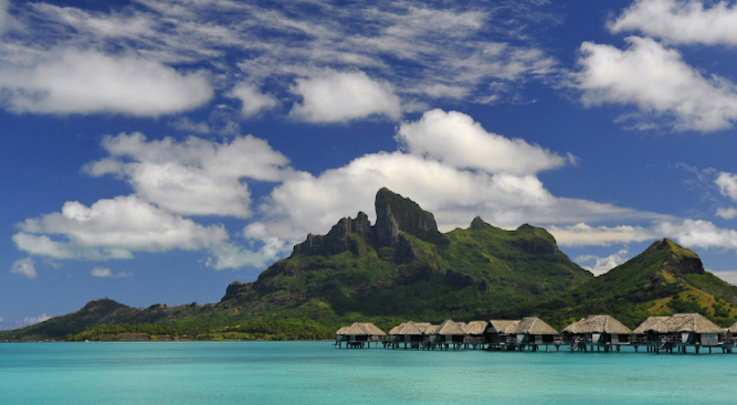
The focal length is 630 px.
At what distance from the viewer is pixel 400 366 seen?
72.0m

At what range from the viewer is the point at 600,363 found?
249 feet

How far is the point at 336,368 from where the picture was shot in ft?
236

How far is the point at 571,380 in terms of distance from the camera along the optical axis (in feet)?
169

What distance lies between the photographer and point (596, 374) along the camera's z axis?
57307 mm

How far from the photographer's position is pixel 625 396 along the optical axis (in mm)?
38708

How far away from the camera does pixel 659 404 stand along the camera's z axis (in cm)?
3488

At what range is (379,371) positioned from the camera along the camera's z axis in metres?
65.3

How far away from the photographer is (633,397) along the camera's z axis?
125 ft
